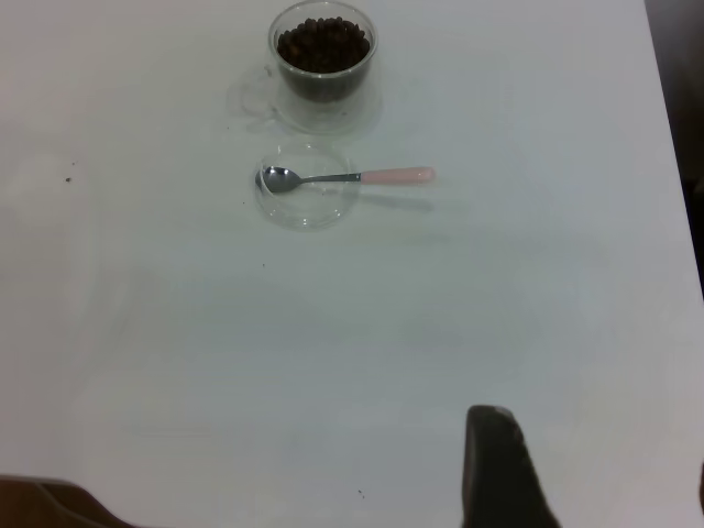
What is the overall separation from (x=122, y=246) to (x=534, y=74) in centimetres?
39.8

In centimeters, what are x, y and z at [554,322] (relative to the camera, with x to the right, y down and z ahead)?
(15.6, 4.0, 50.4)

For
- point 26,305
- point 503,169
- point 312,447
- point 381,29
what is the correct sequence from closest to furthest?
point 312,447
point 26,305
point 503,169
point 381,29

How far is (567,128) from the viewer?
1.947ft

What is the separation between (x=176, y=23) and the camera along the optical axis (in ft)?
2.146

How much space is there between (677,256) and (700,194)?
0.510 m

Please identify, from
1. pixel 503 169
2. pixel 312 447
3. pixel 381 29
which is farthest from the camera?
pixel 381 29

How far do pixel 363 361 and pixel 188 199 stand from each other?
0.202 m

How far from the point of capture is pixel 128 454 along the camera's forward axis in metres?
0.455

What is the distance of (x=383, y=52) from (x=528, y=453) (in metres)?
0.388

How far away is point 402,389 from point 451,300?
0.269 feet

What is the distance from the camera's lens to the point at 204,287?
517 millimetres

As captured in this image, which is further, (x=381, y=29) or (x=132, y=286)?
(x=381, y=29)

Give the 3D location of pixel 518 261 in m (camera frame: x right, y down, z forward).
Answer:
(0.136, -0.007, 0.529)

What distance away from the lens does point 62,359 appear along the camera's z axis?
1.601ft

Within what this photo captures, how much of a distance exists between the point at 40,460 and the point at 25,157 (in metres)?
0.264

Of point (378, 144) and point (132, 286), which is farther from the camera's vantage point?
point (378, 144)

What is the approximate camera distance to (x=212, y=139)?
586 millimetres

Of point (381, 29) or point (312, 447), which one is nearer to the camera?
point (312, 447)

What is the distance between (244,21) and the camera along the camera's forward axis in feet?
2.153

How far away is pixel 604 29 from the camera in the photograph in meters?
0.653

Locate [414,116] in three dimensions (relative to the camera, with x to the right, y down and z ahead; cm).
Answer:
(6.1, -13.8, 60.0)

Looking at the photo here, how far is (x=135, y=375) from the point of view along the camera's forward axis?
0.482 m
